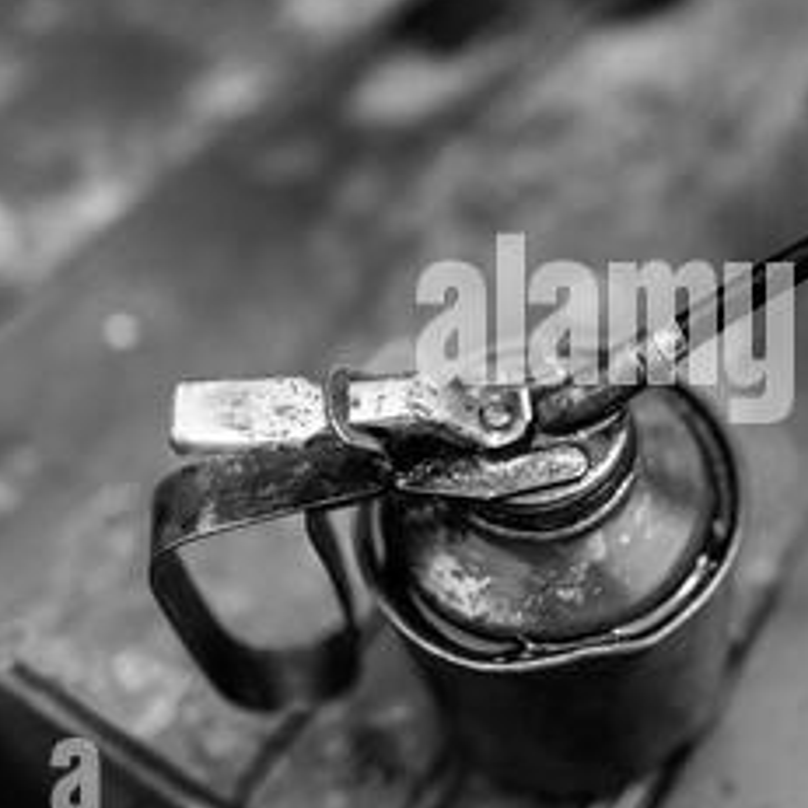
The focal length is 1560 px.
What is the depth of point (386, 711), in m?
0.495
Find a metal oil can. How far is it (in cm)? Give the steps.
Position in the image: (480, 557)
Opposite edges: (166, 480), (725, 627)
Size in the image = √((725 - 166)² + (627 - 480)²) = 578 px
True size ≈ 14.7 cm
Distance from the camera = focal length × true size / size in the image = 1560 × 14.7 / 578 = 39.7 cm
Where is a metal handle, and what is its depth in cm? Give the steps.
Position in the image: (243, 508)
Opposite edges: (253, 708), (267, 452)
Size in the image = √((267 - 253)² + (708 - 452)²) = 256 px
True size ≈ 6.2 cm
Distance from the camera = focal length × true size / size in the image = 1560 × 6.2 / 256 = 37.8 cm
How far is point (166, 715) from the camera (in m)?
0.495
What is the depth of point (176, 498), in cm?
38.1
